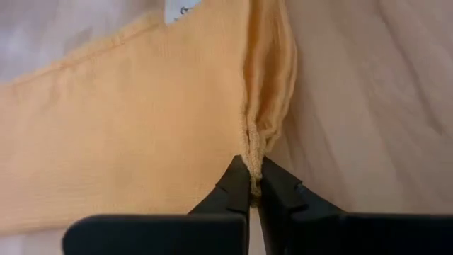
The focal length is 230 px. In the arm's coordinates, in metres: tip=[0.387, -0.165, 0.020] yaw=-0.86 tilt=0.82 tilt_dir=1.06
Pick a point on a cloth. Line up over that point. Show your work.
Cloth: at (253, 173)
Going straight down, the gripper lands at: (264, 182)
Gap right in the picture ≈ 0.006 m, ignoring height (the point only appears left of the landing spot because of the viewpoint)
Gap up in the picture ≈ -0.007 m, ignoring height (the point only appears above the landing spot because of the viewpoint)
Picture right, in the arm's axes = (cos(yaw), sin(yaw)) = (cos(-0.86), sin(-0.86)) = (0.652, -0.758)
Picture up, in the arm's axes = (-sin(yaw), cos(yaw)) = (0.758, 0.652)
Move = gap right · picture right + gap up · picture up = 0.006 · (0.652, -0.758) + (-0.007) · (0.758, 0.652) = (-0.001, -0.009) m
New position = tip + move = (0.387, -0.165) + (-0.001, -0.009) = (0.386, -0.174) m
Length of the move = √((-0.001)² + (-0.009)²) = 0.009 m
Lined up before moving (within 0.02 m)? 0.009 < 0.02, so yes
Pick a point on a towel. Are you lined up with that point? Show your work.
Towel: at (253, 152)
Going straight down, the gripper lands at: (264, 182)
Gap right in the picture ≈ 0.003 m
Gap up in the picture ≈ 0.007 m
Picture right, in the arm's axes = (cos(yaw), sin(yaw)) = (cos(-0.86), sin(-0.86)) = (0.652, -0.758)
Picture up, in the arm's axes = (-sin(yaw), cos(yaw)) = (0.758, 0.652)
Move = gap right · picture right + gap up · picture up = 0.003 · (0.652, -0.758) + 0.007 · (0.758, 0.652) = (0.007, 0.002) m
New position = tip + move = (0.387, -0.165) + (0.007, 0.002) = (0.394, -0.163) m
Length of the move = √(0.007² + 0.002²) = 0.007 m
Lined up (within 0.02 m)? 0.007 < 0.02, so yes
